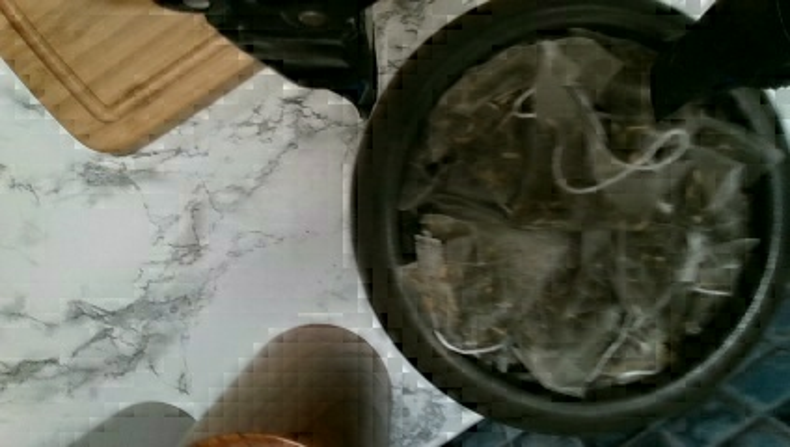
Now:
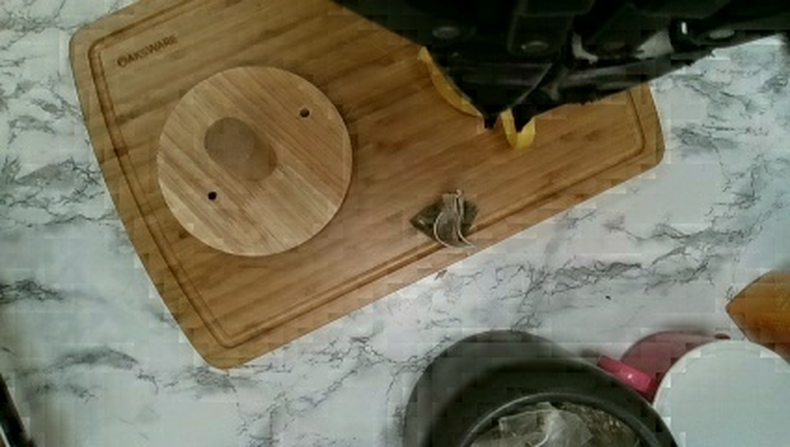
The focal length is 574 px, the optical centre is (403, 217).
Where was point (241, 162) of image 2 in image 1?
out of view
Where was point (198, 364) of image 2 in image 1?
[83, 159]
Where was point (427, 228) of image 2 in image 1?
out of view
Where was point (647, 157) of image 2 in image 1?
out of view
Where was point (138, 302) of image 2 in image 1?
out of view
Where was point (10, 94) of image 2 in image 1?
out of view
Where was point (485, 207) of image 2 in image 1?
out of view
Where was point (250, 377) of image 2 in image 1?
[155, 168]
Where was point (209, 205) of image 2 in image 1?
out of view
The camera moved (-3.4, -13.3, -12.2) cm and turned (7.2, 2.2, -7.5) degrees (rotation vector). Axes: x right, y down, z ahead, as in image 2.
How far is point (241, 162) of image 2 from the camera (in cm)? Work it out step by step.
Match in image 1: out of view, so can't triangulate
Depth ~ 36.4 cm
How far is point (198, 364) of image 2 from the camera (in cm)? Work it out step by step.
Match in image 1: (83, 159)
Lens distortion: small
Without the rotation = (83, 159) rotated by (-7.2, -2.2, 7.5) degrees = (63, 187)
Parallax in y = 187 - 364 = -177 px
Pixels from centre = 187 - 217 = -30 px
Depth = (focal length * move down - pixels from centre * move ahead) / parallax = (574 * (-13.3) - (-30) * (-12.2)) / (-177) = (-7634.2 - 366) / (-177) = -8000.2 / (-177) = 45.2 cm
